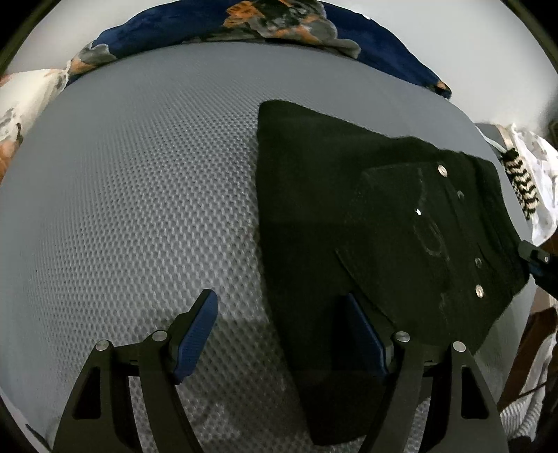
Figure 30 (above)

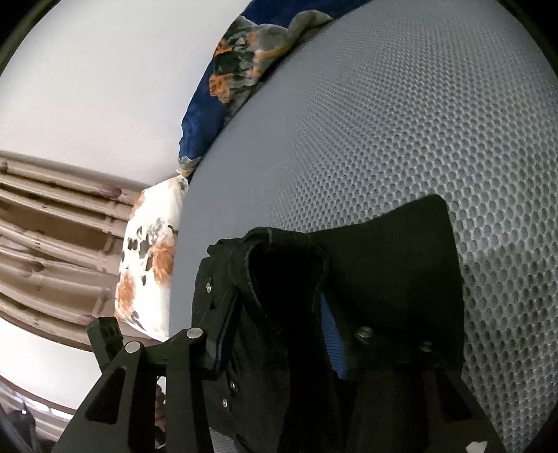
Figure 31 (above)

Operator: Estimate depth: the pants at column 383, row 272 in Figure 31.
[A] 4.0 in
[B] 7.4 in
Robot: A
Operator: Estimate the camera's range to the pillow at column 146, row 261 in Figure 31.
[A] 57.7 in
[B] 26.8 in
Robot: B
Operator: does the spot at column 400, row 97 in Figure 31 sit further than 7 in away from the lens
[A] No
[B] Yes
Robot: A
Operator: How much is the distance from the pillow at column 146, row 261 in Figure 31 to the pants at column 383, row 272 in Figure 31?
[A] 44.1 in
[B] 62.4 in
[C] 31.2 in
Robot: C
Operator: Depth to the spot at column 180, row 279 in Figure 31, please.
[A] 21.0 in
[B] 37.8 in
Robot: A
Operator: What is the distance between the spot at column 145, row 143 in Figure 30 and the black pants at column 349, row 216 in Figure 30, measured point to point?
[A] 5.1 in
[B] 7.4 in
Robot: B
